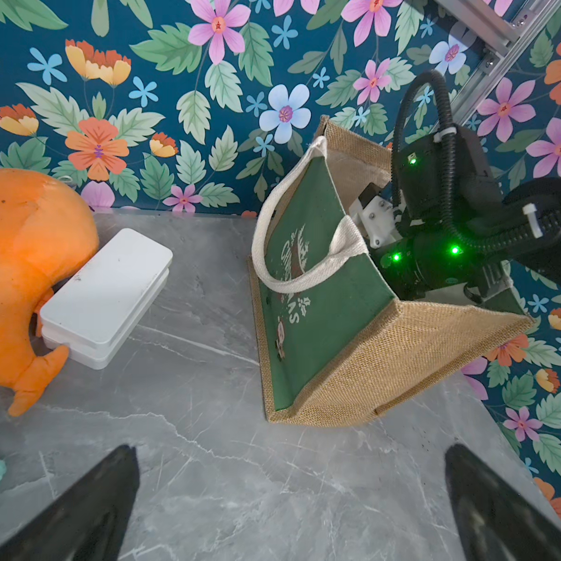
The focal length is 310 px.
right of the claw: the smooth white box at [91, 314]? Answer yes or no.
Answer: no
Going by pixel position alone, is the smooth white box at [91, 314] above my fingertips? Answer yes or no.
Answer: Yes.
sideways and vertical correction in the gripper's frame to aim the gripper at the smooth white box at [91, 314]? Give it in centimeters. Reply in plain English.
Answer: In gripper coordinates, pointing the fingers straight at the smooth white box at [91, 314] calls for a shift of 19.8 centimeters left and 7.6 centimeters down.
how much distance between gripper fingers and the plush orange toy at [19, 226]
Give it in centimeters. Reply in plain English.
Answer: Right now, the plush orange toy at [19, 226] is 33.3 centimeters from the gripper tips.
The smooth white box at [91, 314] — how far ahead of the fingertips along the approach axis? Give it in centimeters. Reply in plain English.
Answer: Along the tool axis, the smooth white box at [91, 314] sits beyond the tool tip by 19.6 centimeters.
